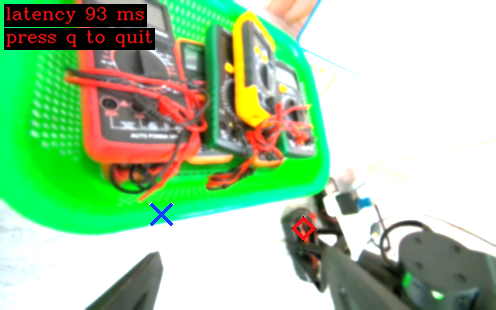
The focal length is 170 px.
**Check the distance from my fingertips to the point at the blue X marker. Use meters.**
0.085 m

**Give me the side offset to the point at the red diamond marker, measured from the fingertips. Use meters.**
right by 0.112 m

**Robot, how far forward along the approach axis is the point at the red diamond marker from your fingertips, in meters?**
0.174 m

